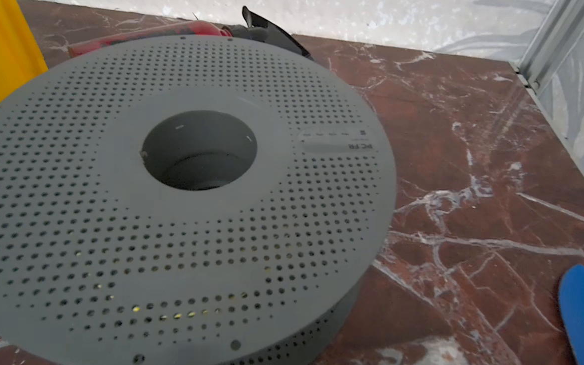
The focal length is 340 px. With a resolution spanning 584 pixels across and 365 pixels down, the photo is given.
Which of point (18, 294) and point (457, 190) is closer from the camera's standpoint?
point (18, 294)

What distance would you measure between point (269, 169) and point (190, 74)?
8.7 cm

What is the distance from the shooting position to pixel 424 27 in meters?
0.42

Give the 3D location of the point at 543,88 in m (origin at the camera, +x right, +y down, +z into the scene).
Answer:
(0.336, -0.117, 0.424)

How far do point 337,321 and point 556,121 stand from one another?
41.6cm

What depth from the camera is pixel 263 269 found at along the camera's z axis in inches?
5.46

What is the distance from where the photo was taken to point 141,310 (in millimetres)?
126

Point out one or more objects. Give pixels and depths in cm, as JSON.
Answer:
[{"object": "big grey perforated plastic spool", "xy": [92, 217], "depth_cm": 15.0}]

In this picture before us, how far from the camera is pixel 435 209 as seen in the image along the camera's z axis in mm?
247

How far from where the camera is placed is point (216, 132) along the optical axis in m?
0.21

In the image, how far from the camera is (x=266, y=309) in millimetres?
128

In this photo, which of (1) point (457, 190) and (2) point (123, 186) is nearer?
(2) point (123, 186)

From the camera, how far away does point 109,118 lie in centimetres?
18.8

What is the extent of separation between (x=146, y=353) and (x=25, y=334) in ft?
0.13

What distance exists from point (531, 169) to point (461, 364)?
0.632 ft

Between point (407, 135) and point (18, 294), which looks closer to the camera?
point (18, 294)

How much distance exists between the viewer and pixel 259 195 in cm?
16.3

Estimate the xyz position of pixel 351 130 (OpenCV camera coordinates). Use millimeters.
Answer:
(35, -28, 196)
